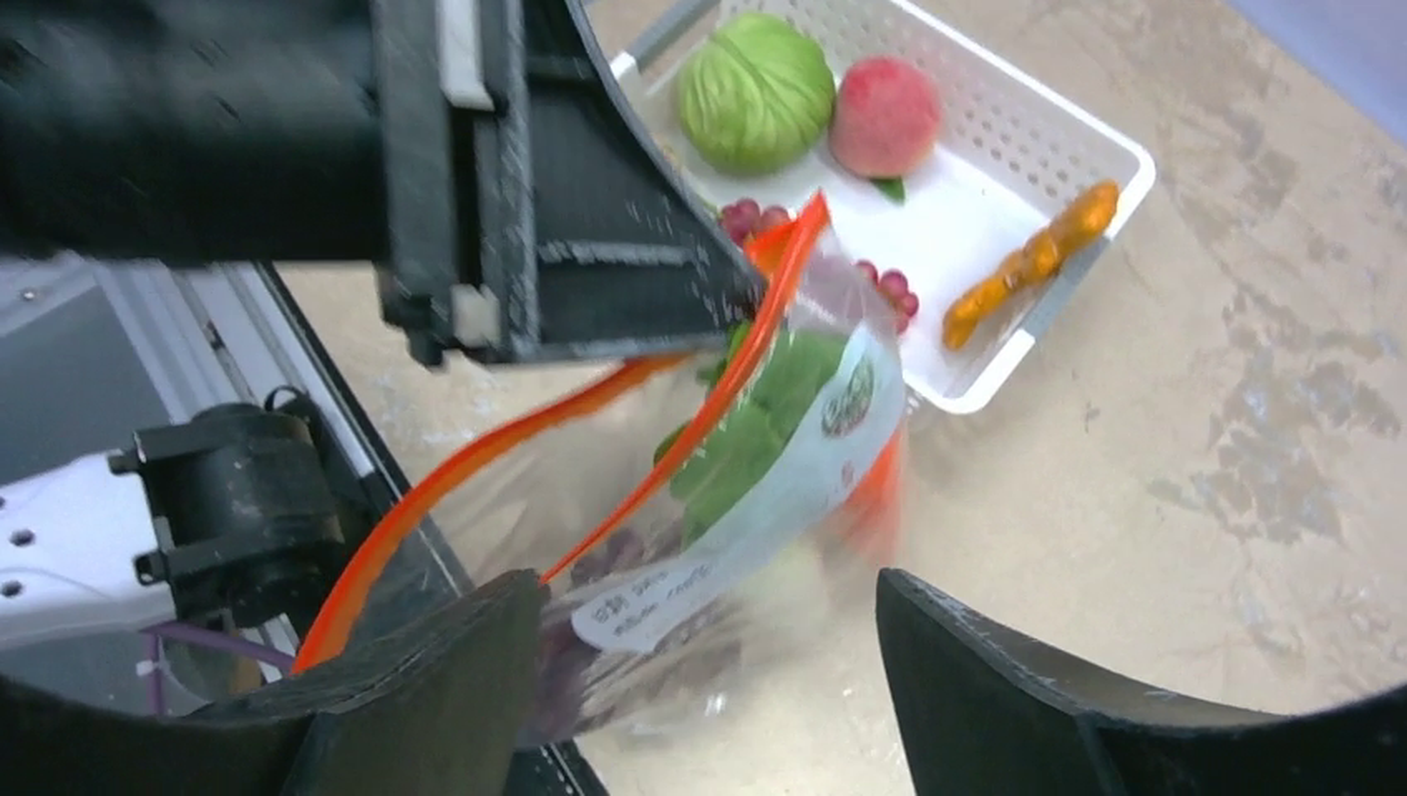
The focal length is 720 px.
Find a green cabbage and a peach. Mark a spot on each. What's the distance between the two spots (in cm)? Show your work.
Green cabbage: at (754, 83), depth ~ 43.4 cm
Peach: at (886, 116), depth ~ 45.1 cm
Offset in the image plane ~ 8.5 cm
Depth offset = 45.1 - 43.4 = 1.7 cm
Straight-line distance = sqrt(offset in the image plane**2 + depth offset**2) = sqrt(8.5**2 + 1.7**2) = 8.7 cm
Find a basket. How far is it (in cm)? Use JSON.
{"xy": [1027, 150], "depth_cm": 46.8}
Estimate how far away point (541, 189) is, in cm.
15.8
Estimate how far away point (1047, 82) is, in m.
0.538
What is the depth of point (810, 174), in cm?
50.6
